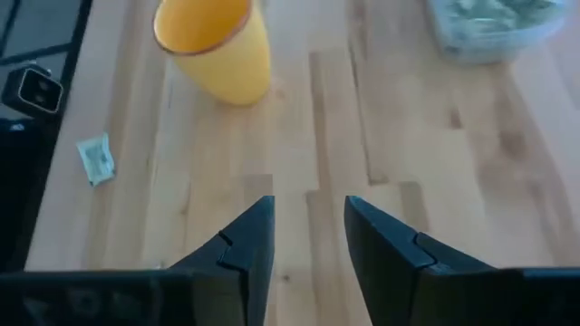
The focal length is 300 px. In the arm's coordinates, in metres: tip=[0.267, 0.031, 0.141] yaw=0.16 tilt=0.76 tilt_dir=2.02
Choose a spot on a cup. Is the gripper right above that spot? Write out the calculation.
Cup: pixel (210, 31)
Going straight down, the gripper lands at: (348, 246)
Error right in the picture: about -0.104 m
Error up in the picture: about 0.185 m
Picture right, in the arm's axes = (cos(yaw), sin(yaw)) = (cos(0.16), sin(0.16)) = (0.987, 0.159)
Picture up, in the arm's axes = (-sin(yaw), cos(yaw)) = (-0.159, 0.987)
Move = error right * picture right + error up * picture up = -0.104 * (0.987, 0.159) + 0.185 * (-0.159, 0.987) = (-0.132, 0.166) m
New position = tip + move = (0.267, 0.031) + (-0.132, 0.166) = (0.135, 0.197) m
Length of the move = sqrt((-0.132)^2 + 0.166^2) = 0.212 m
Lined up (within 0.02 m)? 0.212 >= 0.02, so no
